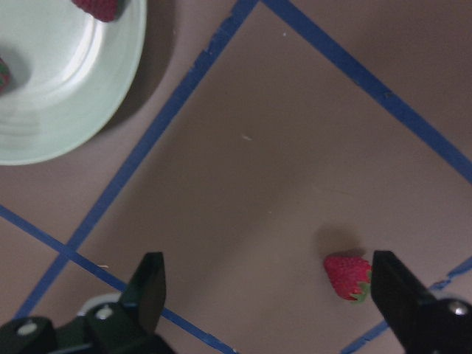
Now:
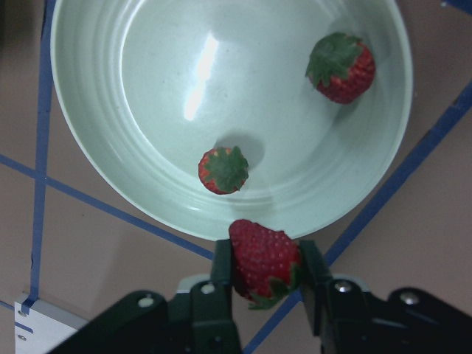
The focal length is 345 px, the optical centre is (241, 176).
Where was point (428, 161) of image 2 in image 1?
[191, 106]
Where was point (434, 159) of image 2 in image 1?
[196, 105]
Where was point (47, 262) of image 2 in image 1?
out of view
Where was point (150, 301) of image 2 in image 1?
on the gripper
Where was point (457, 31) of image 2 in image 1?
out of view
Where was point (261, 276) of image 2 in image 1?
moved
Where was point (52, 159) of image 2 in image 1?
out of view
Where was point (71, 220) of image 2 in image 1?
out of view
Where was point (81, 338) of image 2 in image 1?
on the gripper
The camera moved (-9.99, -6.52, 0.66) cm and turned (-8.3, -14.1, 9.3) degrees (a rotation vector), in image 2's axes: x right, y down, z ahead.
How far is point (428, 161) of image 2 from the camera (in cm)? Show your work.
Same point in image 1: (191, 106)
Lens distortion: small
With the camera's turn undone = (191, 106) rotated by (8.3, 14.1, -9.3) degrees = (261, 55)
Disparity in x = 261 - 428 = -167 px
Pixels from centre = 261 - 241 = 20 px
Depth = (focal length * move right - pixels from centre * move ahead) / disparity = (345 * (-9.99) - 20 * 0.66) / (-167) = (-3446.55 - 13.2) / (-167) = -3459.75 / (-167) = 20.7 cm
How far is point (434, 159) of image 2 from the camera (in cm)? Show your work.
Same point in image 1: (196, 105)
Lens distortion: small
With the camera's turn undone = (196, 105) rotated by (8.3, 14.1, -9.3) degrees = (266, 53)
Disparity in x = 266 - 434 = -168 px
Pixels from centre = 266 - 241 = 25 px
Depth = (focal length * move right - pixels from centre * move ahead) / disparity = (345 * (-9.99) - 25 * 0.66) / (-168) = (-3446.55 - 16.5) / (-168) = -3463.05 / (-168) = 20.6 cm
